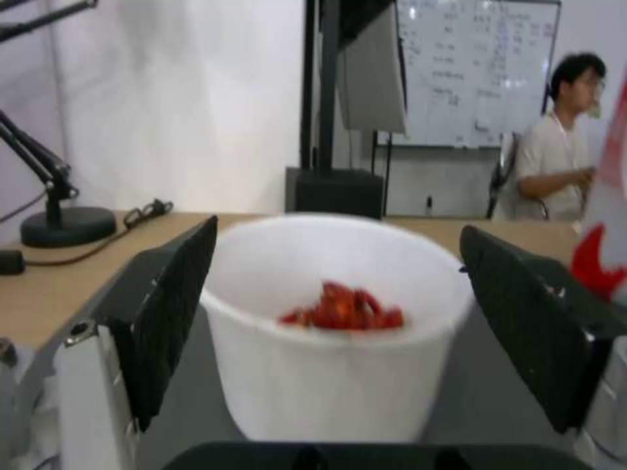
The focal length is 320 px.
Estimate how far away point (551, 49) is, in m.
2.90
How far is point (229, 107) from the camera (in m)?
0.75
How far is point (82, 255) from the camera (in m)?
0.52
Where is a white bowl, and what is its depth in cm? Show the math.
Position in the image: (297, 384)
Opposite edges: (210, 326), (454, 331)
Size in the image = sqrt((454 - 210)^2 + (331 - 326)^2) = 244 px
Physical size ≈ 16.8 cm
Distance from the camera = focal length * physical size / size in the image = 320 * 16.8 / 244 = 22.0 cm
